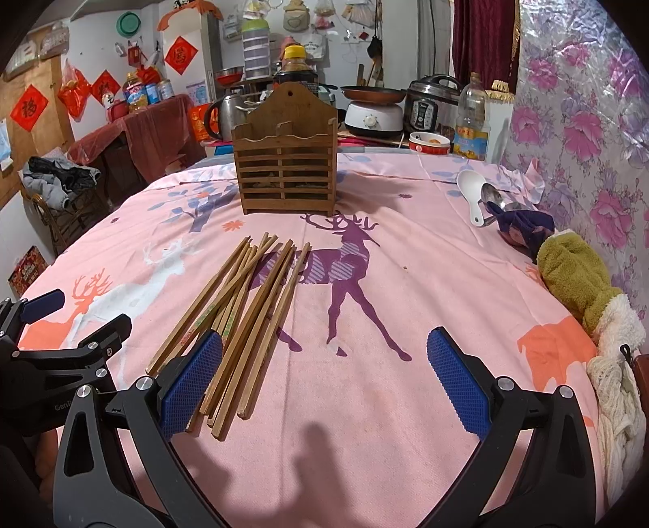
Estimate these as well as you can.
The 3D distance between pixel (386, 104) and pixel (235, 179) comes to 609 mm.
The distance from the camera to pixel (314, 294) comes out to 232 mm.
Measured from the camera, pixel (250, 58) is 1564 mm away.
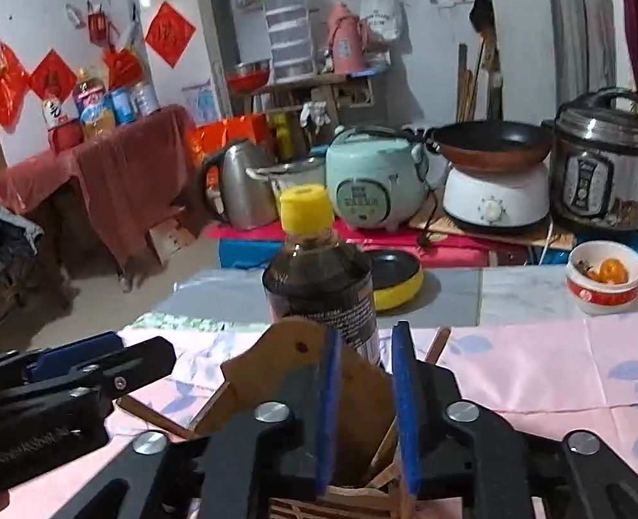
The 3D distance between pixel (433, 183) and pixel (184, 12) comes to 2025 mm.
The distance from the camera to pixel (503, 110) comes out to 1828 mm.
Measured from the camera, pixel (186, 121) is 2039 mm away.
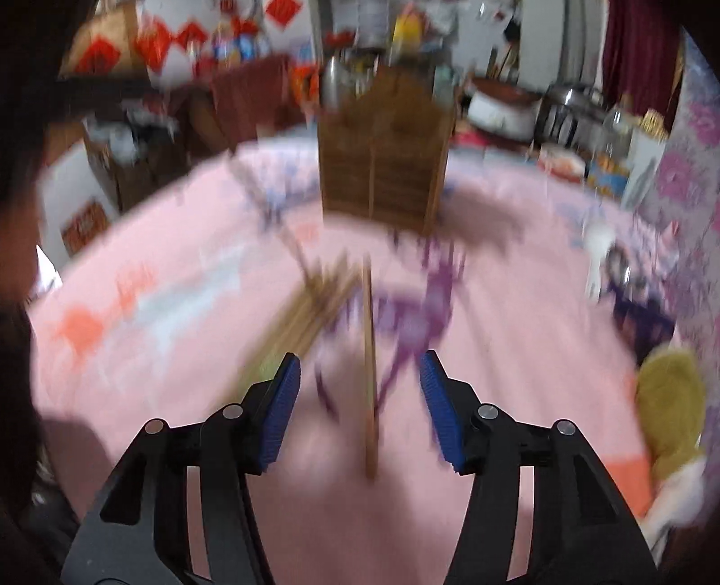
The 3D distance between pixel (425, 305) and pixel (309, 137) comes to 657 mm.
The distance from the camera to pixel (194, 150) comes out to 1890 mm.
Measured from the camera, pixel (202, 431) is 59 mm away.
